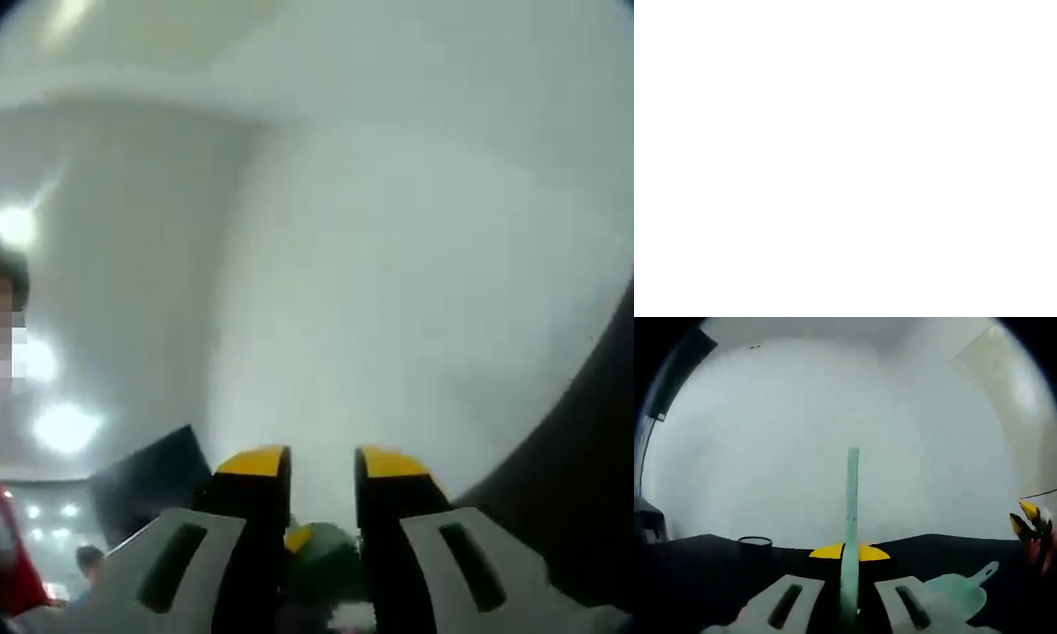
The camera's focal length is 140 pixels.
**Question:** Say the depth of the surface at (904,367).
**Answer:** 0.790 metres

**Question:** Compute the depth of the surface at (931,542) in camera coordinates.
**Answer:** 0.494 metres

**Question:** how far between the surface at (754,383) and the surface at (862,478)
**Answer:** 0.874 metres

